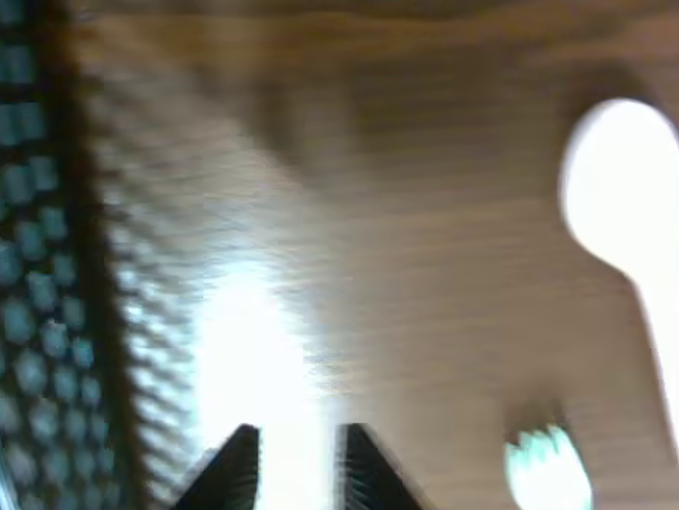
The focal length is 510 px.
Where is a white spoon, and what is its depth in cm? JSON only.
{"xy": [653, 266], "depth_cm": 15.8}
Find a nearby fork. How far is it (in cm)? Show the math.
Pixel: (552, 482)
Opposite edges: (519, 507), (591, 487)
Size in the image = √((591 − 519)² + (507 − 487)²) = 75 px
True size ≈ 2.8 cm
Distance from the camera = focal length × true size / size in the image = 510 × 2.8 / 75 = 19.0 cm
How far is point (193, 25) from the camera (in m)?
0.134
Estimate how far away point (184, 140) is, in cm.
14.4
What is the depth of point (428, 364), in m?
0.173
